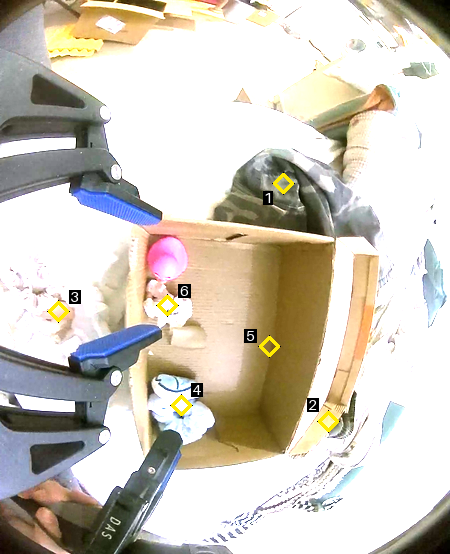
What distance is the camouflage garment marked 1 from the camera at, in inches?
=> 10.2 inches.
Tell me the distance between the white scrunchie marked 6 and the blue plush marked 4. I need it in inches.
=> 5.5 inches.
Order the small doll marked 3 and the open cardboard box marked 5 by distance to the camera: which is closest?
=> The small doll.
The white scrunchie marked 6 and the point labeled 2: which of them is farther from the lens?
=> The point labeled 2.
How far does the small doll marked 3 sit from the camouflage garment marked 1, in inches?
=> 12.6 inches.
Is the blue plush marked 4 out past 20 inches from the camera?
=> No.
